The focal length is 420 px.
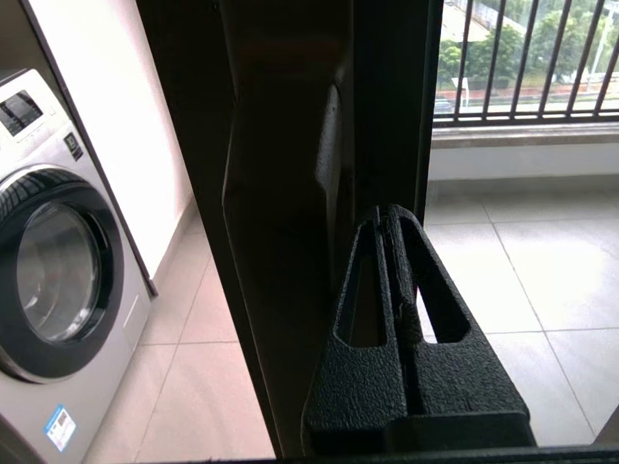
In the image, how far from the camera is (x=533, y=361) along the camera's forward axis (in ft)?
4.007

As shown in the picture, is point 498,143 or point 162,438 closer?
point 162,438

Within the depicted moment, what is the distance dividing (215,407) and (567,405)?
0.989 meters

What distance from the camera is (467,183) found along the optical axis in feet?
6.037

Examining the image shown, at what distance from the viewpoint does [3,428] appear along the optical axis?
840mm

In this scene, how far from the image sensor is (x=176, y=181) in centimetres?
172.7

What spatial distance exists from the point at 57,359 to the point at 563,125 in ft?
6.447

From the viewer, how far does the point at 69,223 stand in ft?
3.385

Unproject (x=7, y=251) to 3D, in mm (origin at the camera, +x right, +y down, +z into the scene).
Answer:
(-567, 37, 841)

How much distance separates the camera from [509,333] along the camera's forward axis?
130.1 centimetres

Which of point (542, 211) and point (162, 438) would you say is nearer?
point (162, 438)

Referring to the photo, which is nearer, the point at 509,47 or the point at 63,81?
the point at 63,81

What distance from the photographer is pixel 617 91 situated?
1.632 meters

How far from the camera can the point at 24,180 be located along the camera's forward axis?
0.900 metres

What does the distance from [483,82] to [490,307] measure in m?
0.928

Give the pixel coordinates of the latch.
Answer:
(327, 167)

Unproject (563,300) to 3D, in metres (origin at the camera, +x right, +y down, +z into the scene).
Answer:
(0.880, 0.238, 1.369)

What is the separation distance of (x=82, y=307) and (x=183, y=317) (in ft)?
1.350
